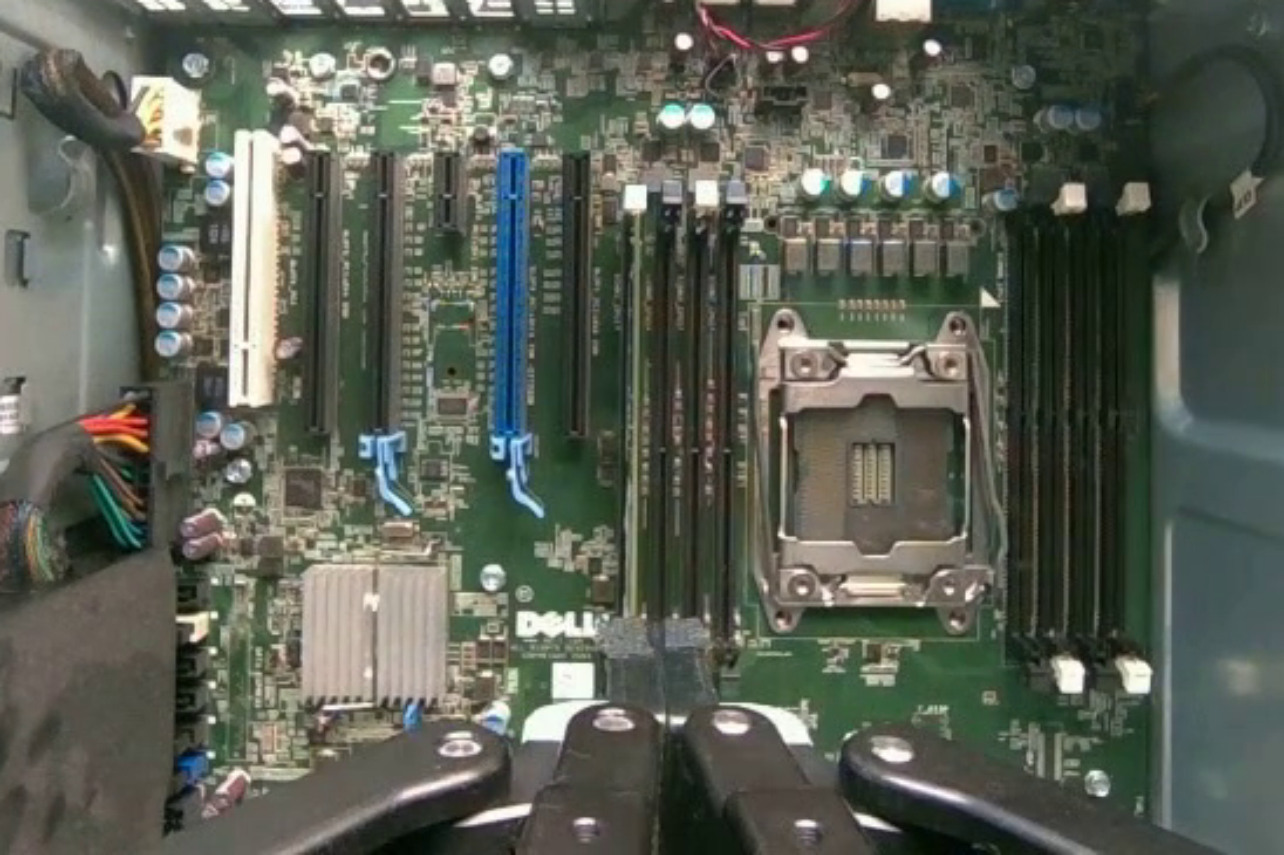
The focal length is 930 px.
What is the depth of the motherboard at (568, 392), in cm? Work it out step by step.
True span ≈ 30.5 cm
Edge pixels: (197, 392), (1142, 392)
Span in the image = 1142 − 197 = 945 px
Depth = focal length × true span ÷ span in the image = 930 × 30.5 ÷ 945 = 30.0 cm
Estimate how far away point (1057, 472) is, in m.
0.293
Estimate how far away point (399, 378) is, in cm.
29.6
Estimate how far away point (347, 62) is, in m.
0.302
